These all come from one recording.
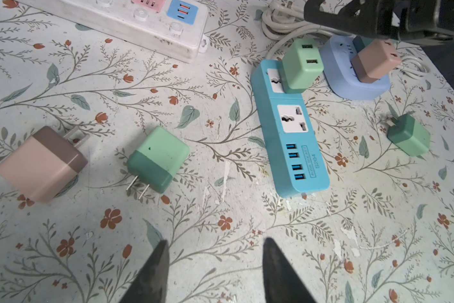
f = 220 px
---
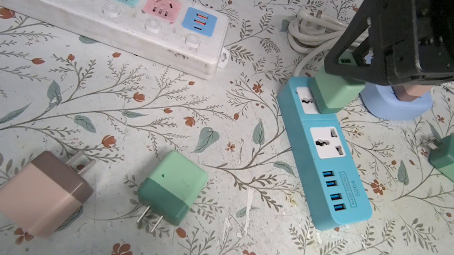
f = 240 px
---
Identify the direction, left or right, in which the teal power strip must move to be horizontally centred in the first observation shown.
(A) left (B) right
A
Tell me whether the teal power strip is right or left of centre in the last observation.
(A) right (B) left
A
